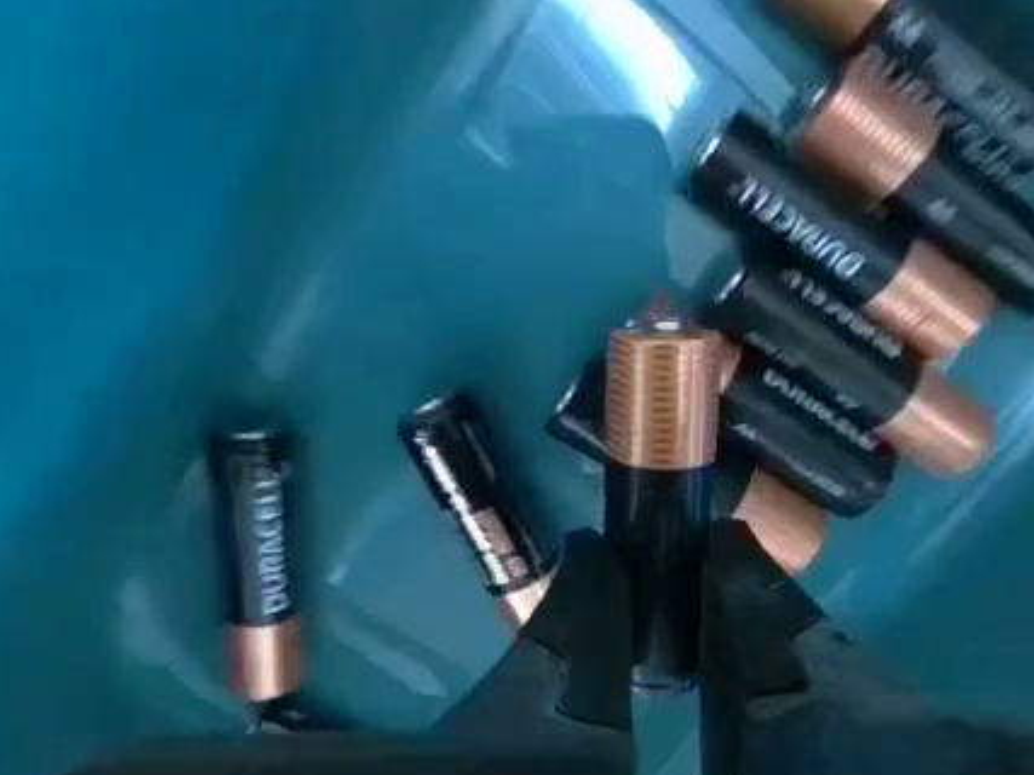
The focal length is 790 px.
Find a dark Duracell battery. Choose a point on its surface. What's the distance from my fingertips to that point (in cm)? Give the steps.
Where the fingertips would meet: at (619, 577), depth ~ 10.9 cm
Dark Duracell battery: at (805, 228), depth ~ 10.8 cm
Forward = object depth - fingertip depth = 10.8 - 10.9 = -0.1 cm
Right of the fingertips ~ 2.6 cm
Down from the fingertips ~ -4.8 cm
Distance = sqrt(forward**2 + right**2 + down**2) = sqrt((-0.1)**2 + 2.6**2 + (-4.8)**2) = 5.5 cm
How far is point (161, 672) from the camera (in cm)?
14.6
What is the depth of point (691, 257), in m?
0.120
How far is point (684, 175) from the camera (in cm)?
11.7
